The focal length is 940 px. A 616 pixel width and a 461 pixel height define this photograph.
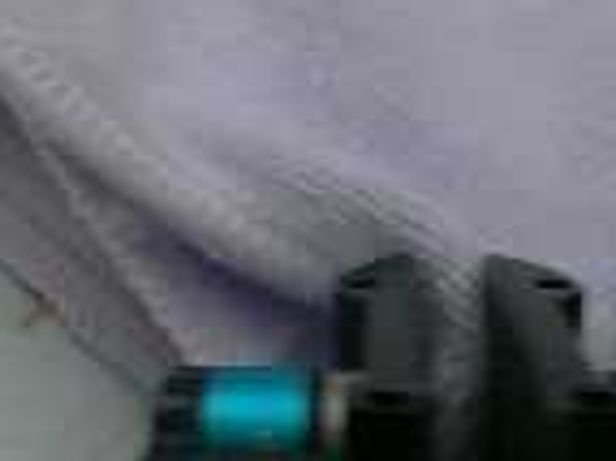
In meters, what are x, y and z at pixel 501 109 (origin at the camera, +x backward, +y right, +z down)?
(-0.124, 0.026, -0.016)

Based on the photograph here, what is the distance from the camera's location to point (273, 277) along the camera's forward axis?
9.9 cm

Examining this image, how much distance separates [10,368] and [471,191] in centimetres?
6.3

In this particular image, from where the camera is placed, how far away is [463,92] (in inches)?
4.93

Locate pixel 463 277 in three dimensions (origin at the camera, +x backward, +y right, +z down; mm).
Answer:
(-98, 16, 5)

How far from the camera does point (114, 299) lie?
4.32 inches

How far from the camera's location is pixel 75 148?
100mm

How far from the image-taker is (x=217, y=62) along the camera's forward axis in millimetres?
115

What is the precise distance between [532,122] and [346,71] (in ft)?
0.083

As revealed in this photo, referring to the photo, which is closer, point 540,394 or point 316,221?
point 540,394

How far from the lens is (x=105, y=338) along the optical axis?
0.110 m

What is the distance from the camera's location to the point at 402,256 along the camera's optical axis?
98 millimetres

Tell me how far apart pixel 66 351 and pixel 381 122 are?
0.049 metres

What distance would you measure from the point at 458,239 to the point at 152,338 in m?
0.036

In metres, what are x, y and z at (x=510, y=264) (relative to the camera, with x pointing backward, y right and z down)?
(-0.095, 0.021, 0.004)

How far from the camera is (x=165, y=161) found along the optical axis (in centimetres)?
10.0

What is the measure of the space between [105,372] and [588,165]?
65mm

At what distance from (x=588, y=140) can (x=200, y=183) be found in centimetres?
5.4

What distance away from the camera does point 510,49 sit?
134 millimetres
